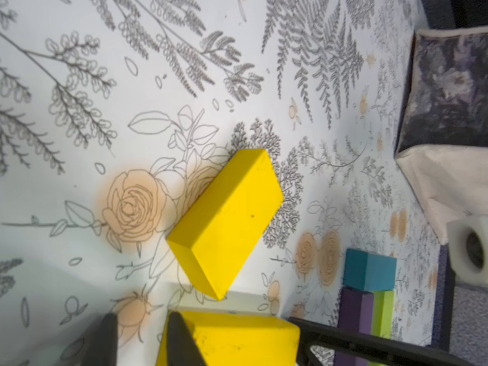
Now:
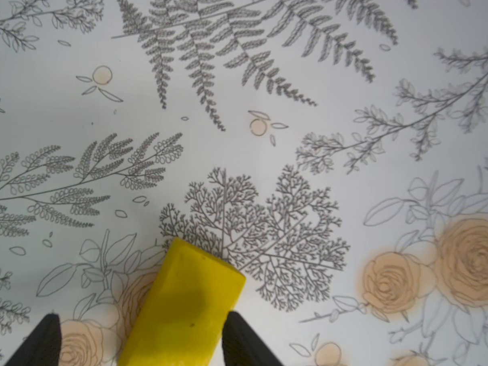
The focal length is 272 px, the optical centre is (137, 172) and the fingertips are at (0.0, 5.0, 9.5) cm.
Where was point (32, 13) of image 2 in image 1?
out of view
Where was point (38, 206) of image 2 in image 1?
[165, 41]
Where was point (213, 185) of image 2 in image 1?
[265, 130]
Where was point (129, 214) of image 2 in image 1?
[220, 109]
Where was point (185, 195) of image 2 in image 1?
[251, 124]
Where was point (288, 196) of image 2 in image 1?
[289, 168]
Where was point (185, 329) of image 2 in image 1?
[246, 217]
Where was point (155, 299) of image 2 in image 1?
[232, 185]
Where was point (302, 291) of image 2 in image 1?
[277, 236]
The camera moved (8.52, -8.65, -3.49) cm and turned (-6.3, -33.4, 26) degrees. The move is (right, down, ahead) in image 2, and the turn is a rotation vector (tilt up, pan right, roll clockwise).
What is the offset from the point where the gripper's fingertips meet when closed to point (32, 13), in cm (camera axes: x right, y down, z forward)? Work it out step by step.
In image 1: out of view, so can't triangulate
Depth ≈ 12.0 cm
Right of the camera ≈ -4.7 cm
Down from the camera ≈ -6.5 cm
Offset = (right, down, depth) − fingertips = (-4.7, -6.5, 12.0) − (0.0, 5.0, 9.5) = (-4.7, -11.5, 2.5) cm
If I closed now, would that point be between the fingertips? no
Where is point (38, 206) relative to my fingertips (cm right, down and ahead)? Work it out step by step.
In image 1: (165, 41)
Lens distortion: small
With the camera's turn undone = (165, 41) rotated by (6.3, 33.4, -26) degrees = (264, -69)
Parallax in y = -69 − 206 = -275 px
Pixels from centre = -69 − 172 = -241 px
Depth = (focal length × move down − pixels from centre × move ahead) / parallax = (272 × (-8.65) − (-241) × (-3.49)) / (-275) = (-2352.8 − 841.09) / (-275) = -3193.89 / (-275) = 11.6 cm
Right of the camera = (x − centre x) × depth / focal length = (38 − 137) × 11.6 / 272 = -4.2 cm
Down from the camera = (y − centre y) × depth / focal length = (206 − 172) × 11.6 / 272 = 1.4 cm
Offset = (right, down, depth) − fingertips = (-4.2, 1.4, 11.6) − (0.0, 5.0, 9.5) = (-4.2, -3.6, 2.1) cm
If I closed now, would that point be between the fingertips? no
